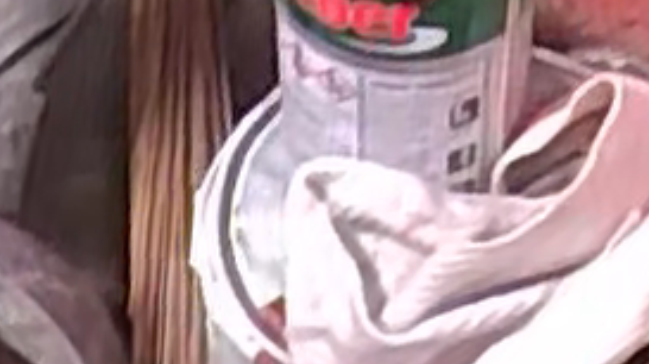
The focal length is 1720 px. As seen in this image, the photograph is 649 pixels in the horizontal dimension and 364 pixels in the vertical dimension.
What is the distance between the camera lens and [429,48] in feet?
1.450

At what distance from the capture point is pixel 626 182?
1.446 feet

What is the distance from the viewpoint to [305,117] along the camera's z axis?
0.481 meters

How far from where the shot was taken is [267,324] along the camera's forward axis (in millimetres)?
514

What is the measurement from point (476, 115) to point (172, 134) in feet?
0.860

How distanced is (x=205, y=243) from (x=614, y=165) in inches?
5.81

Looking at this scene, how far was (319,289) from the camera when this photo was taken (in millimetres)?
476

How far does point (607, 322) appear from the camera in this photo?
0.440 meters

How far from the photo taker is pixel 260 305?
1.713 feet

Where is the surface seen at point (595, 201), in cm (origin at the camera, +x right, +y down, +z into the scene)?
(6.9, 0.5, 43.8)

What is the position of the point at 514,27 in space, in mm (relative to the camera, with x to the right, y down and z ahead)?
(50, -40, 449)

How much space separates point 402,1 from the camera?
16.97 inches

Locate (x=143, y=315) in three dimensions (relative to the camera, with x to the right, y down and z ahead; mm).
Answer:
(-70, 52, 680)

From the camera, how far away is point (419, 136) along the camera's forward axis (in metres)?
0.469
